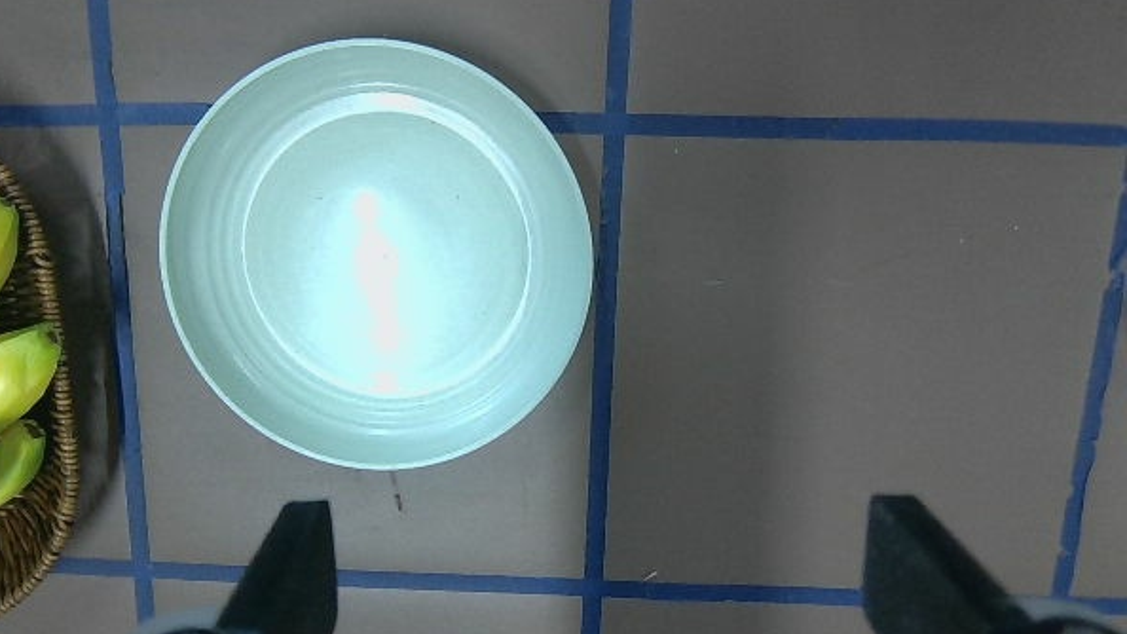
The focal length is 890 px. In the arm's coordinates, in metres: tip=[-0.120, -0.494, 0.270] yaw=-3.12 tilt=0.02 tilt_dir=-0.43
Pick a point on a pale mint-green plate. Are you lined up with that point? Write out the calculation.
Pale mint-green plate: at (378, 251)
Going straight down, the gripper lands at: (583, 282)
Error right in the picture ≈ -0.097 m
Error up in the picture ≈ 0.012 m
Picture right, in the arm's axes = (cos(yaw), sin(yaw)) = (cos(-3.12), sin(-3.12)) = (-1.000, -0.022)
Picture up, in the arm's axes = (-sin(yaw), cos(yaw)) = (0.022, -1.000)
Move = error right × picture right + error up × picture up = -0.097 × (-1.000, -0.022) + 0.012 × (0.022, -1.000) = (0.097, -0.010) m
Goal = tip + move = (-0.120, -0.494) + (0.097, -0.010) = (-0.023, -0.504) m
Distance to move = √(0.097² + (-0.010)²) = 0.098 m
Lined up (within 0.02 m)? 0.098 ≥ 0.02, so no
